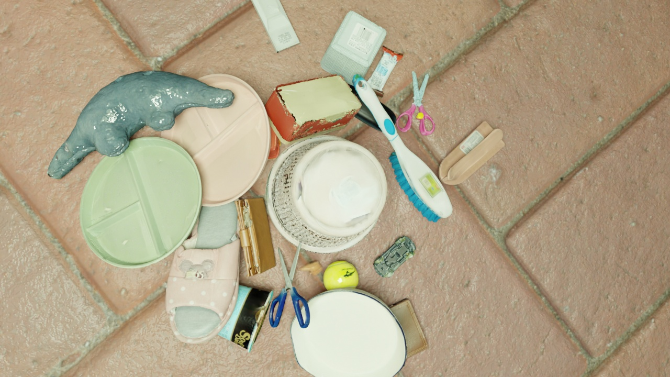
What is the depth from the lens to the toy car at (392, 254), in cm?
91.6
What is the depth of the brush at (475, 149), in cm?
93.1
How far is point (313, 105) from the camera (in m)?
0.806
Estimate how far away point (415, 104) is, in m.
0.944
